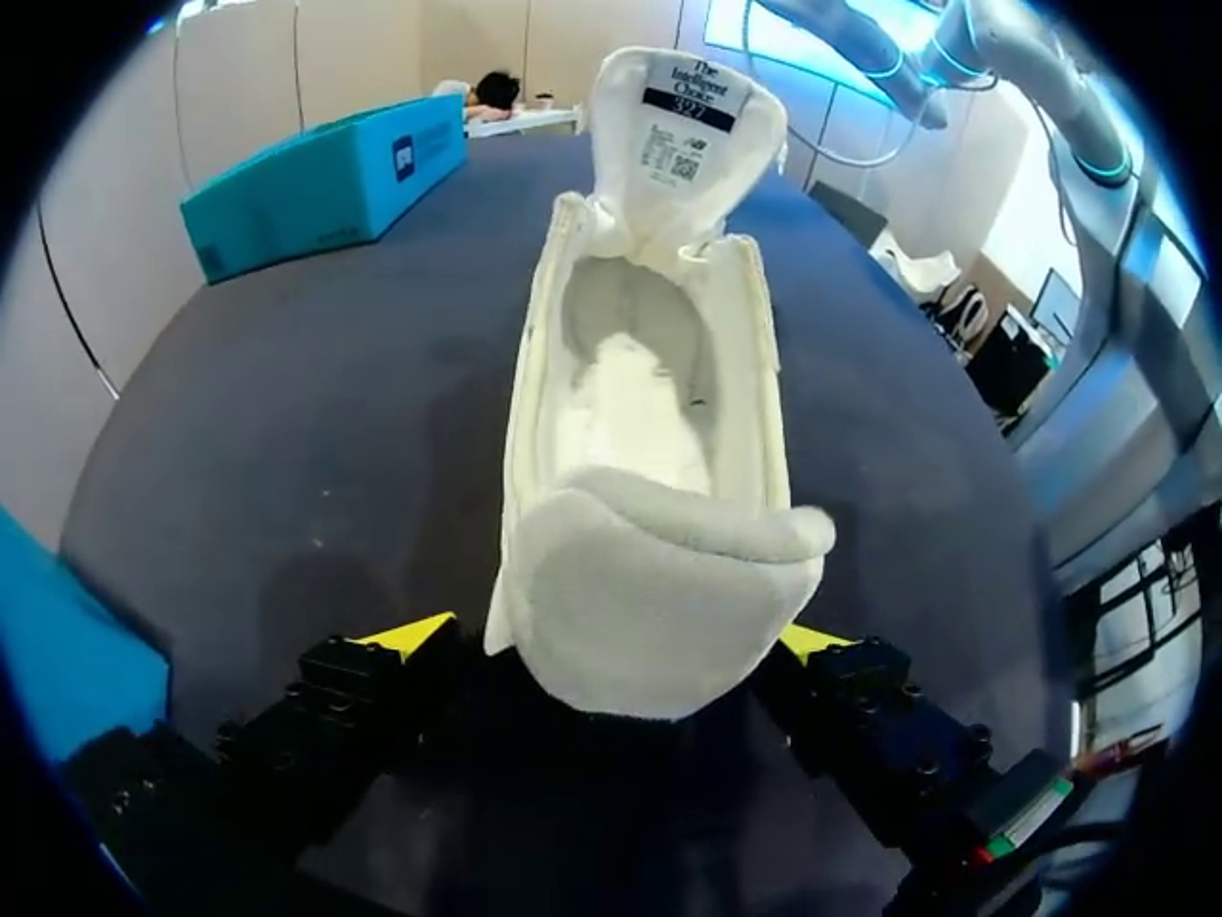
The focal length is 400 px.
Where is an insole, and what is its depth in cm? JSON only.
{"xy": [634, 411], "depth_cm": 18.6}
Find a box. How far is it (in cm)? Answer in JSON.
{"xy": [329, 190], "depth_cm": 25.8}
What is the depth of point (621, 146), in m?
0.13
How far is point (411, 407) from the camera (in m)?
0.20
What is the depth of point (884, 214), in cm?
148.0
